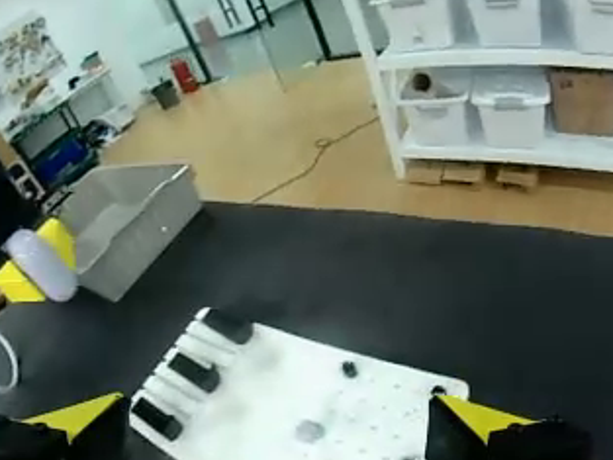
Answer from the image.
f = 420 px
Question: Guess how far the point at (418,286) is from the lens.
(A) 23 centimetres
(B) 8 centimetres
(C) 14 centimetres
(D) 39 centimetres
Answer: (D)

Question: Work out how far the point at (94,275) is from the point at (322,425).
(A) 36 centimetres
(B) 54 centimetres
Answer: (A)

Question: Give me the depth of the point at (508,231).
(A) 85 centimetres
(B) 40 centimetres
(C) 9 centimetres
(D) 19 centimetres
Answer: (B)

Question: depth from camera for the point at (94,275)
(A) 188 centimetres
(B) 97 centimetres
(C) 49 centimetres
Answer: (C)

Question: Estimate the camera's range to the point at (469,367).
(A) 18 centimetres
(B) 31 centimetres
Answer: (B)

